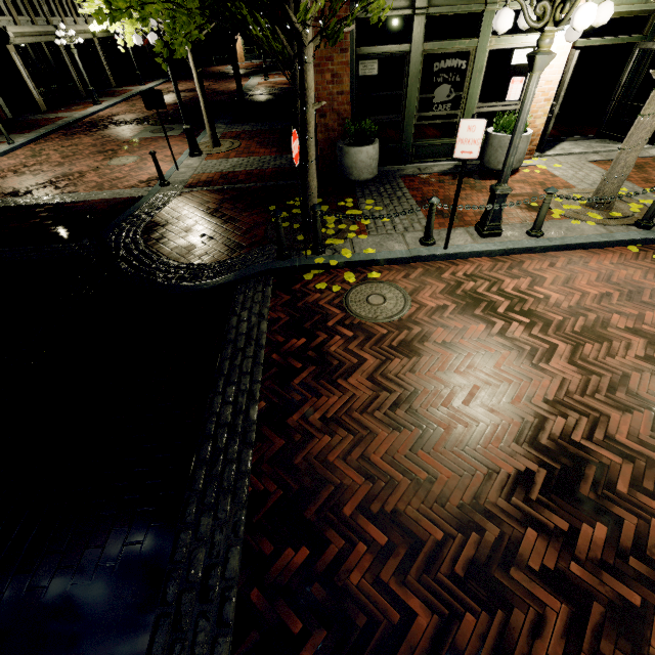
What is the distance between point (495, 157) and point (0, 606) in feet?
35.6

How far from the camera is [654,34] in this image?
8141mm

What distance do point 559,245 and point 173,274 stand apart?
6.87 m

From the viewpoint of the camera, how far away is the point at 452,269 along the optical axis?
562cm

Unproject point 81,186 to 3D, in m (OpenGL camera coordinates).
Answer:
(-7.32, 4.19, -9.74)

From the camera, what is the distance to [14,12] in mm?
18141

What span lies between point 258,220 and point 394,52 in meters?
4.93

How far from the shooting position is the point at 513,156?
521 cm

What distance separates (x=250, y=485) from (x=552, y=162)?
10586 mm

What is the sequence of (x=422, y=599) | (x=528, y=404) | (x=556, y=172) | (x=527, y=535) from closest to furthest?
(x=422, y=599) → (x=527, y=535) → (x=528, y=404) → (x=556, y=172)

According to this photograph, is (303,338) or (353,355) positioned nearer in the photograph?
(353,355)

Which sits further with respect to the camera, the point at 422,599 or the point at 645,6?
the point at 645,6

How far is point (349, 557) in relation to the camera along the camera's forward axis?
2.70 m

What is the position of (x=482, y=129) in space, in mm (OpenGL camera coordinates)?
(2116, 2702, -4469)

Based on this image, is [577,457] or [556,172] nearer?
[577,457]

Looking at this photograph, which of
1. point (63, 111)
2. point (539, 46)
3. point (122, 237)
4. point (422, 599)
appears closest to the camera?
point (422, 599)

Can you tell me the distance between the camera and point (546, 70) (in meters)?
7.66

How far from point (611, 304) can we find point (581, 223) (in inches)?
91.8

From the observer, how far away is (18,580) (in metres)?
2.70

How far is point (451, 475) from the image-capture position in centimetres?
313

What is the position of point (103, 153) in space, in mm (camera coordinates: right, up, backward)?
(-8466, 6606, -12398)

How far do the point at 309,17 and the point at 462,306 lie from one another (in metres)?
4.15

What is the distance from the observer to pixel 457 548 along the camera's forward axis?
271cm
